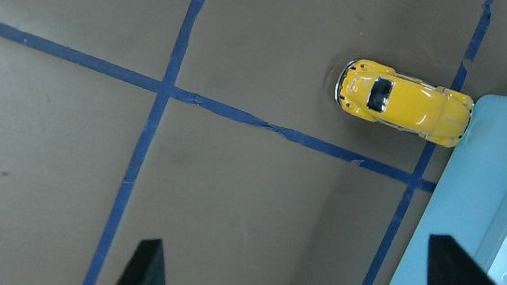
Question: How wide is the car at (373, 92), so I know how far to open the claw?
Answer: 4.1 centimeters

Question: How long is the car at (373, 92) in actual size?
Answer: 11.7 centimeters

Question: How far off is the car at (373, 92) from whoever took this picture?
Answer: 34.7 centimeters

